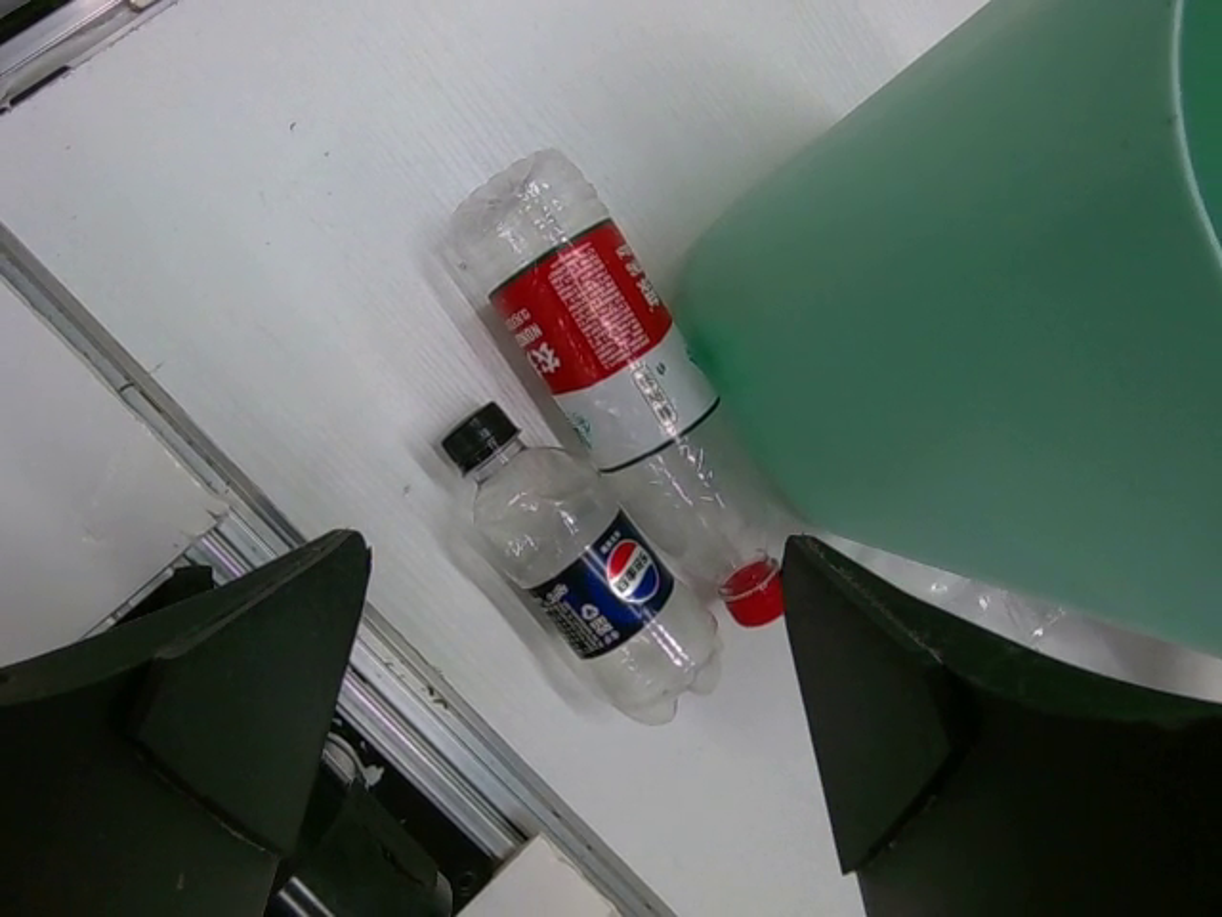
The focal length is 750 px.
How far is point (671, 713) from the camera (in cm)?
32.8
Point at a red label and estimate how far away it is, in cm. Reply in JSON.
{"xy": [583, 310], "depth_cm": 30.2}
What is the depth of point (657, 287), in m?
0.36
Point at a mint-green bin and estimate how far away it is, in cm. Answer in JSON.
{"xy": [951, 323], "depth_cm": 18.8}
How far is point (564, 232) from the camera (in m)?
0.30
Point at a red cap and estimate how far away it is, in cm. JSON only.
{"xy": [753, 597], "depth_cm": 34.8}
